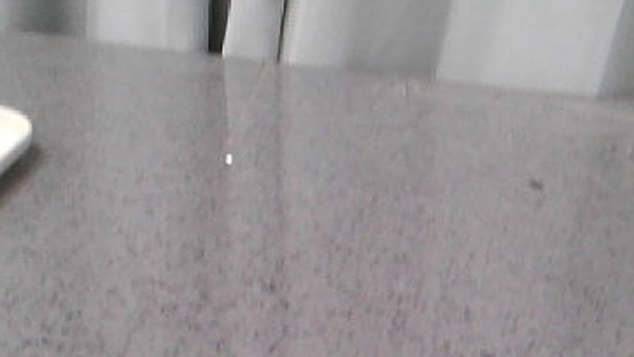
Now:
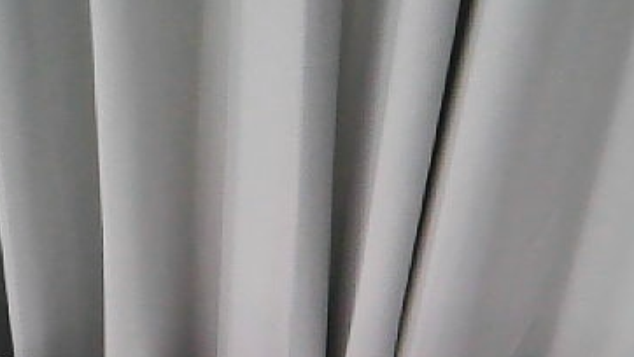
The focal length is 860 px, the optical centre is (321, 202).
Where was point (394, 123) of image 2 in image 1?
out of view
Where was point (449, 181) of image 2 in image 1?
out of view
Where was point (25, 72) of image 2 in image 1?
out of view
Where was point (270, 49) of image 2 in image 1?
out of view
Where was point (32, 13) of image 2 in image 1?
out of view
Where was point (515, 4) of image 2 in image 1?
out of view
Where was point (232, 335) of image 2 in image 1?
out of view
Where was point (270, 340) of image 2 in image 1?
out of view
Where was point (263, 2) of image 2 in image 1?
out of view
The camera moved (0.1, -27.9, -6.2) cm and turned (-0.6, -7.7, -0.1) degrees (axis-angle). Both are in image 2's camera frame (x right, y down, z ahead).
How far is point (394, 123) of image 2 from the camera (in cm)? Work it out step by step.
Match in image 1: out of view, so can't triangulate
Depth by eye ≈ 58.2 cm
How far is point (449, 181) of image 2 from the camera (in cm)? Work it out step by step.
Match in image 1: out of view, so can't triangulate
Depth by eye ≈ 59.6 cm
